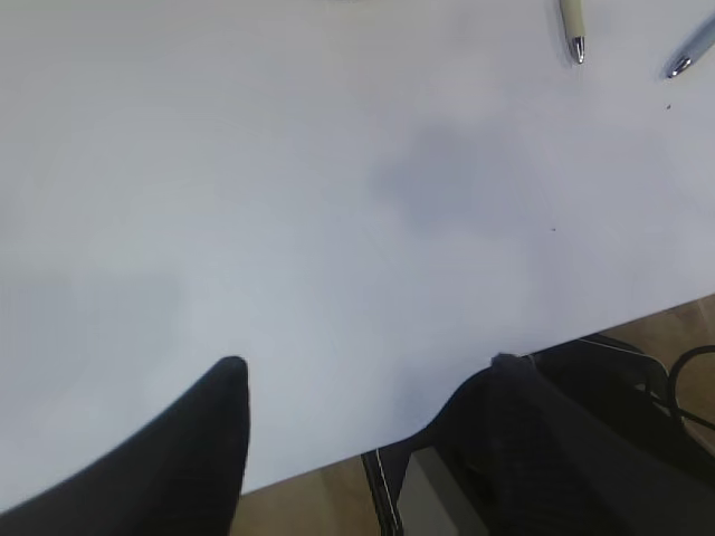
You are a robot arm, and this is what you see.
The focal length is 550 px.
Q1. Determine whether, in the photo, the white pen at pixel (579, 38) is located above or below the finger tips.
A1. above

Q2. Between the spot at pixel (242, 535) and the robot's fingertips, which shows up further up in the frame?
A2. the robot's fingertips

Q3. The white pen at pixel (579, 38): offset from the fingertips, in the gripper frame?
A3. right 5.6 in, up 2.8 in and forward 11.4 in

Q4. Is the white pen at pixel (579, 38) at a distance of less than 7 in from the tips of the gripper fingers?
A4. nope

